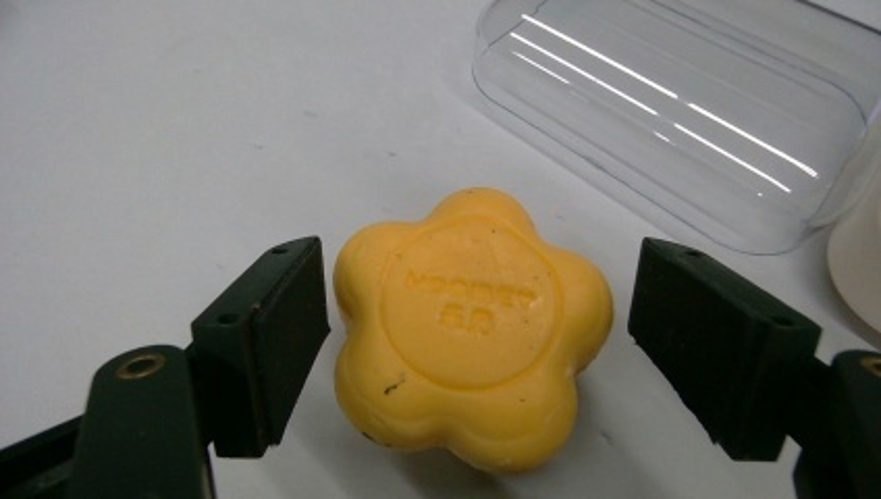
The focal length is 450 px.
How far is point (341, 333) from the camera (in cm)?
11.9
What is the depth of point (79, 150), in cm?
15.7
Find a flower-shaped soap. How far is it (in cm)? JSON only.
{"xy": [474, 306], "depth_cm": 9.2}
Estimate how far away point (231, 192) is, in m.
0.148
